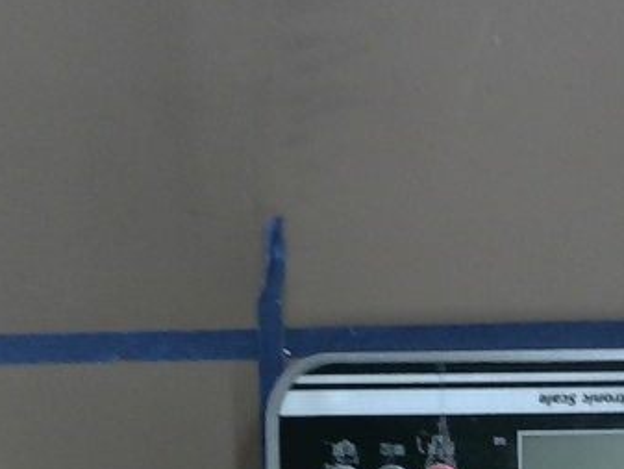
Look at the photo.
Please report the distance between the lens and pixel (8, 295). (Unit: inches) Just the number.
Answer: 11.3
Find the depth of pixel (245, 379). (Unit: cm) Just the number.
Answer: 27.9
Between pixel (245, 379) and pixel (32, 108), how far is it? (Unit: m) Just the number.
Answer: 0.111
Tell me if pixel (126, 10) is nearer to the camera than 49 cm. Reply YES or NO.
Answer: YES
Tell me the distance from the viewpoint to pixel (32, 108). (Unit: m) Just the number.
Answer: 0.291
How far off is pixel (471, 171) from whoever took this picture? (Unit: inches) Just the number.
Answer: 11.1
